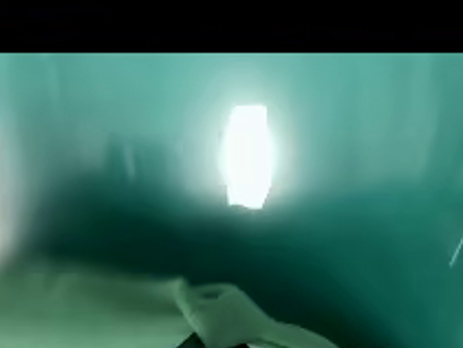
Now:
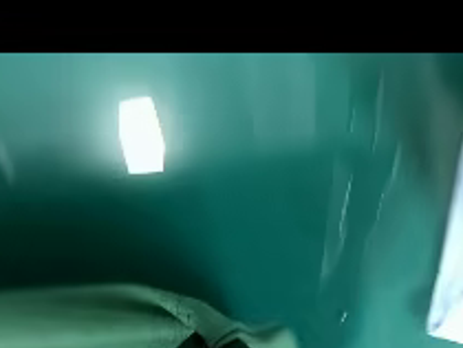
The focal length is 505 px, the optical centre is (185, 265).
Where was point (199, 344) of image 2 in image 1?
on the gripper
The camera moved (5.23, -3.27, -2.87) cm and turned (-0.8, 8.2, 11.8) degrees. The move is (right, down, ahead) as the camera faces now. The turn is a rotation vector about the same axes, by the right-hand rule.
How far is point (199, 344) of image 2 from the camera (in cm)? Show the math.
In image 1: it moves with the camera, so can't triangulate
Depth by eye ≈ 15.1 cm
